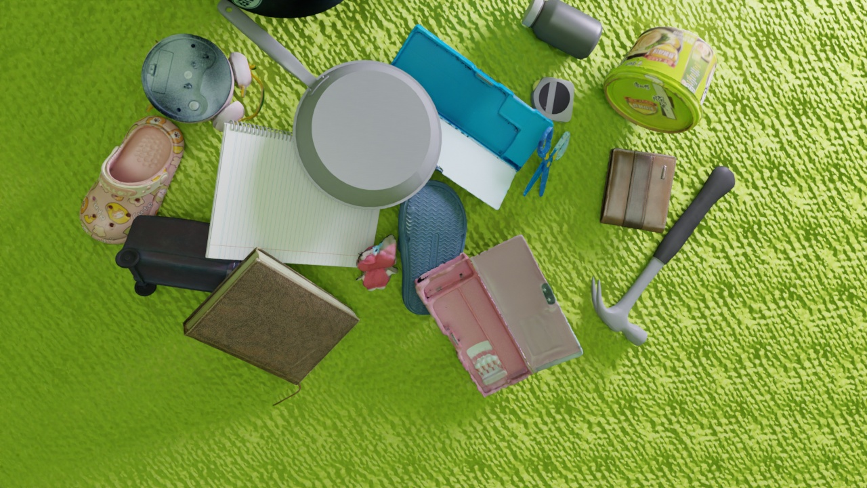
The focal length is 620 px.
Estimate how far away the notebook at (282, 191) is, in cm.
86.2
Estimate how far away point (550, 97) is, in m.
0.929
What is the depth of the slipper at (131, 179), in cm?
85.6
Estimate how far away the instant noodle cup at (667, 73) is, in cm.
89.3
